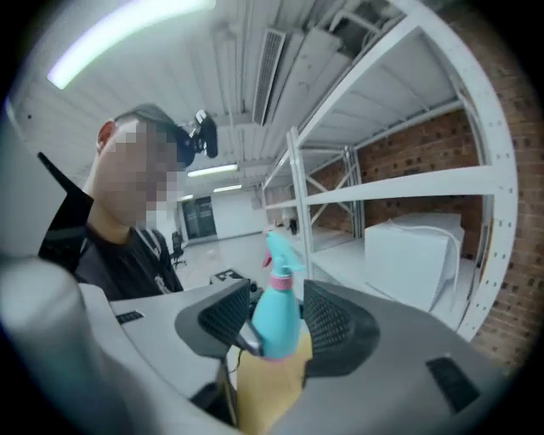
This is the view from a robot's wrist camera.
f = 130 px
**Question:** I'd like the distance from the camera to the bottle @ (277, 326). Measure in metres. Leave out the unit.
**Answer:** 0.139

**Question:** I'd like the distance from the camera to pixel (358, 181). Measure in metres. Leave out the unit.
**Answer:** 1.035

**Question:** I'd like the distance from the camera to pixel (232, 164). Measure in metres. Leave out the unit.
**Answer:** 2.903

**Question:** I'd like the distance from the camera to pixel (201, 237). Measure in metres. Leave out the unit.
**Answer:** 6.664

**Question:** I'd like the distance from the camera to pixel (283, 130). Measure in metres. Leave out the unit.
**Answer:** 2.322

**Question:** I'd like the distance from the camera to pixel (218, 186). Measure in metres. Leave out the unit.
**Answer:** 5.560

